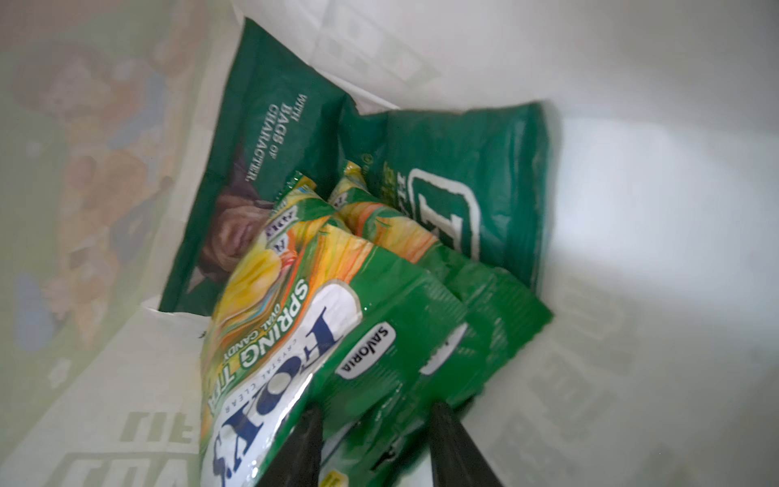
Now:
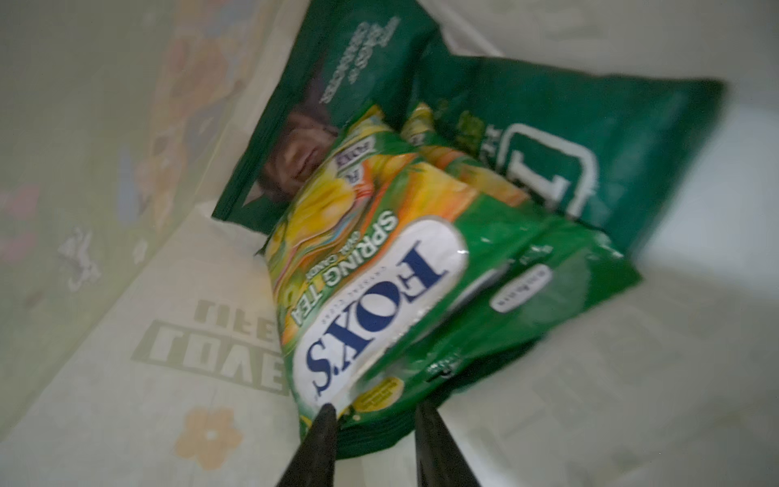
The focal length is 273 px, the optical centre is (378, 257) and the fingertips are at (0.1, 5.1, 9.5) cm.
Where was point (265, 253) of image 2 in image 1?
[204, 337]
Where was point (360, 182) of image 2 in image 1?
[285, 250]
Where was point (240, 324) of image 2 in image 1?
[179, 431]
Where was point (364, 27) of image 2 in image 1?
[275, 108]
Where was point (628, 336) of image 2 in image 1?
[563, 380]
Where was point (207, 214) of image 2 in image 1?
[154, 310]
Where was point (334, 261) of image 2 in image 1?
[255, 338]
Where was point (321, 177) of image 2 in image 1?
[252, 251]
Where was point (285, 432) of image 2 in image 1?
out of view
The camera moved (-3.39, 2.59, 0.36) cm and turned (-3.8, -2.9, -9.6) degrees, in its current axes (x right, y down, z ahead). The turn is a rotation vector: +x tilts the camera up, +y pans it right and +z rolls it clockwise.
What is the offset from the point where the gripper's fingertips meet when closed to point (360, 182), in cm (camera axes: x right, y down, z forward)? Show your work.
Same point in image 1: (285, 250)
Lens distortion: small
Corrected for the turn = (285, 250) rotated by (3.8, 2.9, 9.6) degrees = (304, 218)
Shift in x = 304 - 360 = -56 px
Pixels from centre = 304 - 378 = -74 px
Depth = (focal length * move right - pixels from centre * move ahead) / shift = (273 * (-3.39) - (-74) * 0.36) / (-56) = (-925.47 - (-26.64)) / (-56) = -898.83 / (-56) = 16.1 cm
Right of the camera ~ -1.1 cm
Down from the camera ~ -4.1 cm
Offset = (right, down, depth) - fingertips = (-1.1, -4.1, 16.1) - (0.1, 5.1, 9.5) = (-1.2, -9.2, 6.6) cm
Between the fingers? no
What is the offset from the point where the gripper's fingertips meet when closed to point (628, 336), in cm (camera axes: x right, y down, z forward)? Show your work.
Same point in image 1: (563, 380)
Lens distortion: small
Corrected for the turn = (563, 380) rotated by (3.8, 2.9, 9.6) degrees = (556, 393)
Shift in x = 556 - 628 = -72 px
Pixels from centre = 556 - 378 = 178 px
Depth = (focal length * move right - pixels from centre * move ahead) / shift = (273 * (-3.39) - 178 * 0.36) / (-72) = (-925.47 - 64.08) / (-72) = -989.55 / (-72) = 13.7 cm
Right of the camera ~ 12.6 cm
Down from the camera ~ 3.7 cm
Offset = (right, down, depth) - fingertips = (12.6, 3.7, 13.7) - (0.1, 5.1, 9.5) = (12.5, -1.4, 4.2) cm
Between the fingers? no
